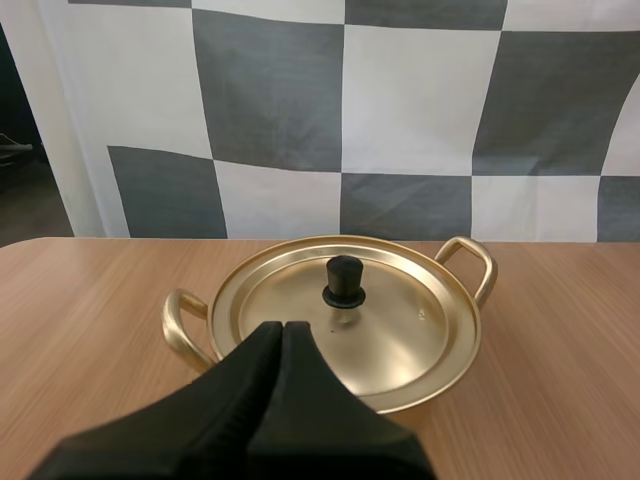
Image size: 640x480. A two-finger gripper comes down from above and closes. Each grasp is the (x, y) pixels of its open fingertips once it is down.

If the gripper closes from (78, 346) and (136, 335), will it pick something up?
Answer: No

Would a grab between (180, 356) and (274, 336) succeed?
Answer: No

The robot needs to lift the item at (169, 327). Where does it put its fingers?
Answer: [[152, 342], [208, 332]]

